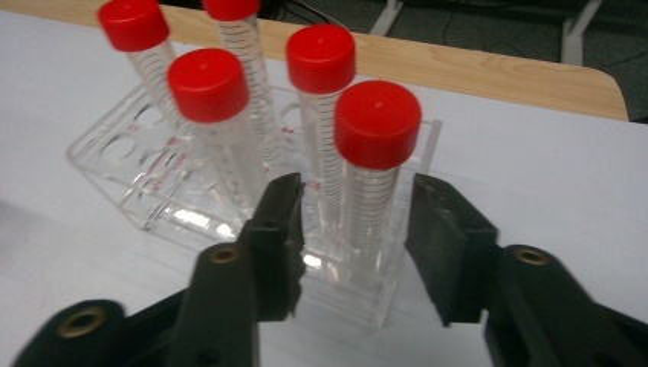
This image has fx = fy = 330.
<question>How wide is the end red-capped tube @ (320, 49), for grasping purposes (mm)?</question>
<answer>Looks like 20 millimeters.</answer>
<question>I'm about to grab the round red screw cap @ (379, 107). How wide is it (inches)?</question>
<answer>0.7 inches</answer>
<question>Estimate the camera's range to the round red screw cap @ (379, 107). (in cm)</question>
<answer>Approximately 7.5 centimeters.</answer>
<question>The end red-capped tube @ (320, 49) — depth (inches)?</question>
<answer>The depth is 3.6 inches.</answer>
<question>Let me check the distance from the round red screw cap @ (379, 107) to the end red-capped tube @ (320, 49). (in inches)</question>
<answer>Best guess: 1.2 inches.</answer>
